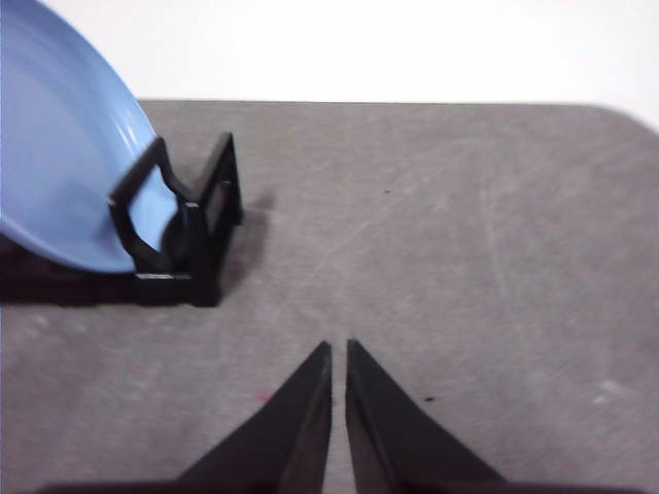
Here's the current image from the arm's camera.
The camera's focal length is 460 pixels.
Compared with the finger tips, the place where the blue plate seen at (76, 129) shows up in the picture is higher.
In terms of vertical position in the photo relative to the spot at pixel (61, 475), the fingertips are further up.
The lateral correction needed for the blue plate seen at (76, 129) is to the left.
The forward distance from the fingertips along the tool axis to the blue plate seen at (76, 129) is 249 millimeters.
